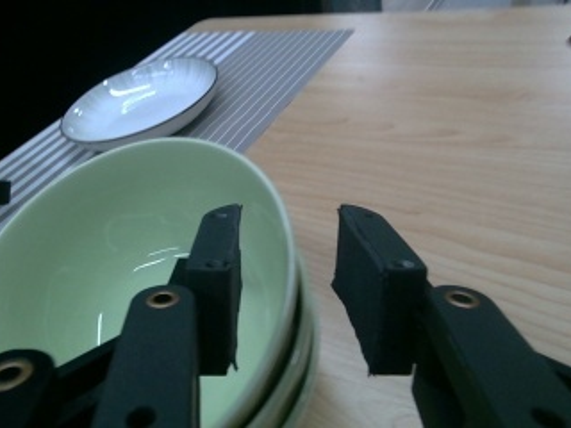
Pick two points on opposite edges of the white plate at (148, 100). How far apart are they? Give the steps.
True size ≈ 17.5 cm
Edges: (61, 131), (217, 79)
Size in the image = √((217 - 61)² + (131 - 79)²) = 164 px
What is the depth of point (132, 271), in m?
0.211
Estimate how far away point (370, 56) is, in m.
0.427
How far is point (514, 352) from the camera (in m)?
0.057
